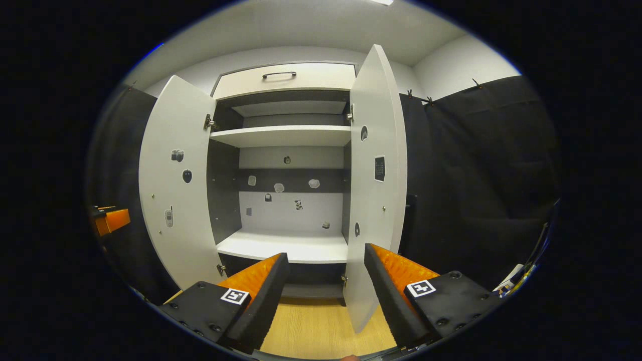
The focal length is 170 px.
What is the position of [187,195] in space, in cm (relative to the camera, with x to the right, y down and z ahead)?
(-38.6, 3.7, 34.3)

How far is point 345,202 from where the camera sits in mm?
712

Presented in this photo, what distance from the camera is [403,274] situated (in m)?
0.085

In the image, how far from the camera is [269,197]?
767 mm

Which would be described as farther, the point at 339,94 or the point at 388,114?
the point at 339,94

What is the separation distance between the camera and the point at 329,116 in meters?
0.731

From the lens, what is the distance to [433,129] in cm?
101.7

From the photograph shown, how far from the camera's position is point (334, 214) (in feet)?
2.635

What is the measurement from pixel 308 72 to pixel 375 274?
0.614 metres

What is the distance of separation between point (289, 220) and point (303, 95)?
64.5cm

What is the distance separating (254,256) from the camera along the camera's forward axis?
469 mm

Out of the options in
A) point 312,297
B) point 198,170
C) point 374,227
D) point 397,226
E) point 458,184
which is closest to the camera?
point 397,226

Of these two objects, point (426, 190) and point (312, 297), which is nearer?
point (312, 297)

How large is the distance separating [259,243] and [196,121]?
561 mm

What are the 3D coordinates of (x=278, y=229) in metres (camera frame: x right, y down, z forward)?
(-0.227, 0.263, 0.779)

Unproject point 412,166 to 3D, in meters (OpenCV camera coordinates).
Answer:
(0.641, -0.144, 1.013)

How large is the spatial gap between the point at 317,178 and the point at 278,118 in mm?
395

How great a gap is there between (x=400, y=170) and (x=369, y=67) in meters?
0.271

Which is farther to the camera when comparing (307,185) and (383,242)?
(307,185)

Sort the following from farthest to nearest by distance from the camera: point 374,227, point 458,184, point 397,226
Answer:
point 458,184 > point 374,227 > point 397,226

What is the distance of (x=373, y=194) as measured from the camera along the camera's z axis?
0.955ft

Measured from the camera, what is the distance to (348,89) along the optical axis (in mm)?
445

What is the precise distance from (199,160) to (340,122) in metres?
0.643
